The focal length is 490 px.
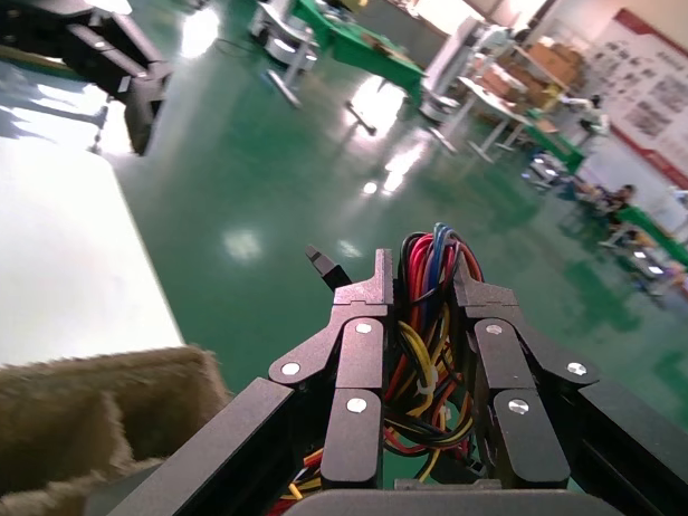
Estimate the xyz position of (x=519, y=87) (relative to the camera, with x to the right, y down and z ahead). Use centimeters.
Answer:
(199.8, -193.3, 536.0)

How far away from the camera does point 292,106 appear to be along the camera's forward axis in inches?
136.79

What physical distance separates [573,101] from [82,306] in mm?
5525

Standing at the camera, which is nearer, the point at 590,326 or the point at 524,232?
the point at 590,326

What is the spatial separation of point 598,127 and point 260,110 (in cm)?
366.3

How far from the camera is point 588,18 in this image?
5136mm

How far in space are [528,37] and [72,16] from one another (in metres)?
6.305

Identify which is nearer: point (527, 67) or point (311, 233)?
point (311, 233)

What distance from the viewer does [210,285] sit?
6.217 ft

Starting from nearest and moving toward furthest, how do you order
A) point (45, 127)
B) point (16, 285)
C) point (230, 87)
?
1. point (16, 285)
2. point (45, 127)
3. point (230, 87)

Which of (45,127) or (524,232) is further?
(524,232)

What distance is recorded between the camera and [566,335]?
304.3 centimetres

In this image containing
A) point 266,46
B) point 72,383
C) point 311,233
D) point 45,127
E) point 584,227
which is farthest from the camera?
point 584,227

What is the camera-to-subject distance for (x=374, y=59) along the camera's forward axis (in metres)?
3.251

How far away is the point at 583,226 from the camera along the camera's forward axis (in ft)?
16.223

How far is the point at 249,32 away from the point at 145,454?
4.259m

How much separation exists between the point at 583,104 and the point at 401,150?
251.4cm

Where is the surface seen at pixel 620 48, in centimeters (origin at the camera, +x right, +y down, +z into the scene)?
(293.1, -222.5, 489.7)

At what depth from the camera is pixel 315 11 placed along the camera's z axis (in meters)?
3.158

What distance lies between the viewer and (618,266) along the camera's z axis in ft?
14.938

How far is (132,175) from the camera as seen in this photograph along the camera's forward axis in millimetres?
2149

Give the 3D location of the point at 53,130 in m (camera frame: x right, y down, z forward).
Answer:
(-0.878, -0.389, 1.560)

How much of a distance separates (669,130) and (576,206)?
1162mm
